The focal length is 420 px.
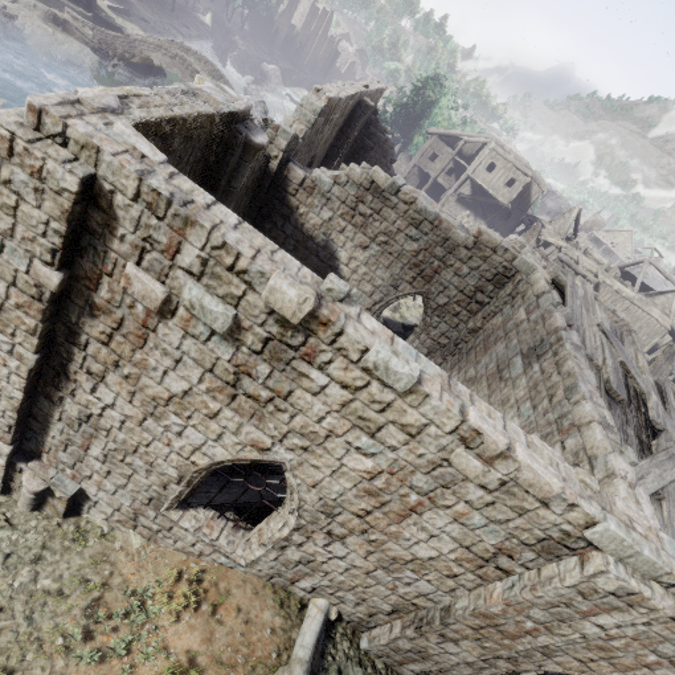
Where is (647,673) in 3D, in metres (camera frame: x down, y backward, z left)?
(5.83, -7.33, -5.37)

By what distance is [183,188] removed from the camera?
539 centimetres

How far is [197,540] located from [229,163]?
26.6 feet

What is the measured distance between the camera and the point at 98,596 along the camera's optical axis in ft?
25.9

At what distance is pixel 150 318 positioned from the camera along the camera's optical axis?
5988mm

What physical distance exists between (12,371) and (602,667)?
1157cm

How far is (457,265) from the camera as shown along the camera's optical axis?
14.5 metres

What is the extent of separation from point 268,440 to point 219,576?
4.21 meters

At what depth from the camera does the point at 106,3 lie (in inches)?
1747

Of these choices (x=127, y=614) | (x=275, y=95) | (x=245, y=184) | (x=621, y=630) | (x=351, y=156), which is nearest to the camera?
(x=621, y=630)

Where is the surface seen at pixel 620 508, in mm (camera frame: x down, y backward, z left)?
(2515, -6278, -4110)

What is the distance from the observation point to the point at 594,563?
598 centimetres

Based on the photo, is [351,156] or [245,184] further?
[351,156]

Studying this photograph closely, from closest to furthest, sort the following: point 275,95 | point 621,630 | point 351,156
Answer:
point 621,630, point 351,156, point 275,95

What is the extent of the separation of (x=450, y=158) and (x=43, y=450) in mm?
43923

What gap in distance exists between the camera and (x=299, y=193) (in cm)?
1450

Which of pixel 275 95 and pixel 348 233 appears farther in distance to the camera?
pixel 275 95

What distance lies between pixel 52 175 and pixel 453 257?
1188 cm

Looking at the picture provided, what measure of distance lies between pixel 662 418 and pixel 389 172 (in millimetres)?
25048

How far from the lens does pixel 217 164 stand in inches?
368

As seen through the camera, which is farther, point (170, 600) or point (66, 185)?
point (170, 600)

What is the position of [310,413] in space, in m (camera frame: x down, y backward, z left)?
(1.12, -6.15, 0.41)

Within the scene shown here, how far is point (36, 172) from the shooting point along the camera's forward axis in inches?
195
